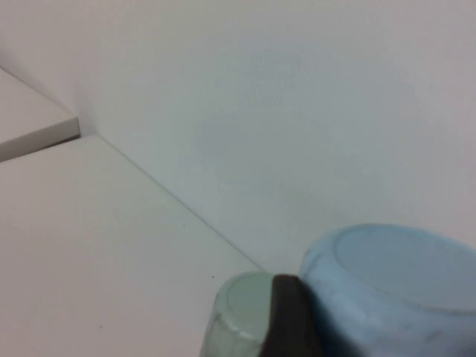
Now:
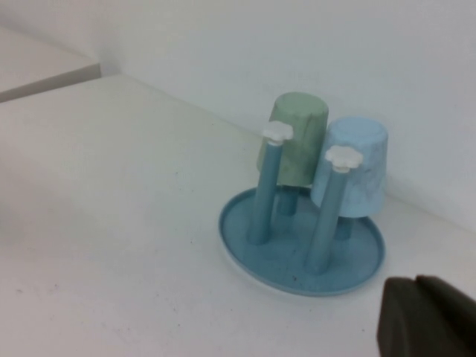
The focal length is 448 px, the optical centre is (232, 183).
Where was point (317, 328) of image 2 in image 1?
out of view
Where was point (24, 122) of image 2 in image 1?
out of view
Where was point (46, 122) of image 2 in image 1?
out of view
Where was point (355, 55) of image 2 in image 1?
[356, 225]
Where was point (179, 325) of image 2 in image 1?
out of view
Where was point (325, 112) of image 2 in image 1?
out of view
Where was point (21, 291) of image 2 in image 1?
out of view
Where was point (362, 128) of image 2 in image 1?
out of view
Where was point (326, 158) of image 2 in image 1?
out of view
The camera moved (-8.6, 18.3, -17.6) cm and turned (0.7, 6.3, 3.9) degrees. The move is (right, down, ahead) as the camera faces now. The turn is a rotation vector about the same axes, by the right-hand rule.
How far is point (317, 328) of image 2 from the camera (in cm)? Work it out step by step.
Match in image 1: out of view, so can't triangulate
Estimated depth ≈ 40.1 cm
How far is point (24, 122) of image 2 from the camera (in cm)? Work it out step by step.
Match in image 1: out of view, so can't triangulate
Estimated depth ≈ 64.3 cm
